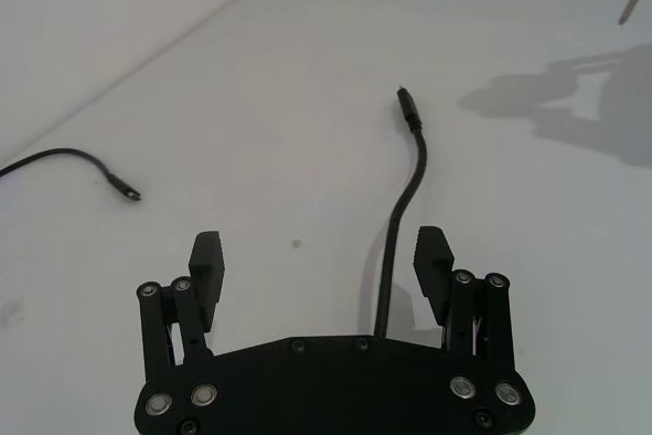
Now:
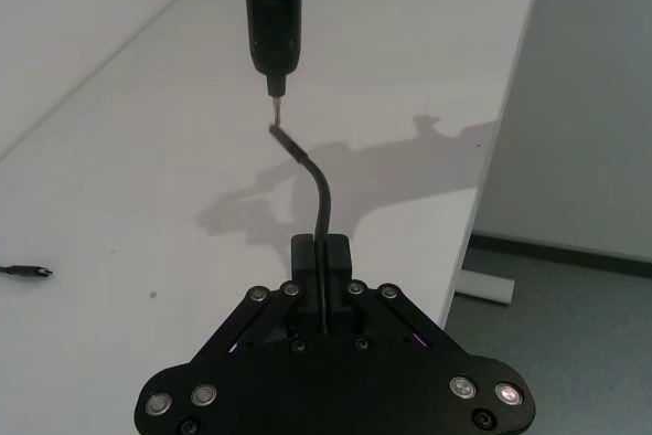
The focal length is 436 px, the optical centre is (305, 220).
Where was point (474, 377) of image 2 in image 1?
on the gripper
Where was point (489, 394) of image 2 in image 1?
on the gripper
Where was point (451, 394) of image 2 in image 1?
on the gripper
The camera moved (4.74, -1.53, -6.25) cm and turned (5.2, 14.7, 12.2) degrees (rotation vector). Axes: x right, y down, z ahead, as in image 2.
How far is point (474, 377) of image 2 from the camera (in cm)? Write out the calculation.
Match in image 1: it moves with the camera, so can't triangulate
Depth ≈ 10.8 cm
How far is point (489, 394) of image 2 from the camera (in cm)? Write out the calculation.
Match in image 1: it moves with the camera, so can't triangulate
Depth ≈ 10.4 cm
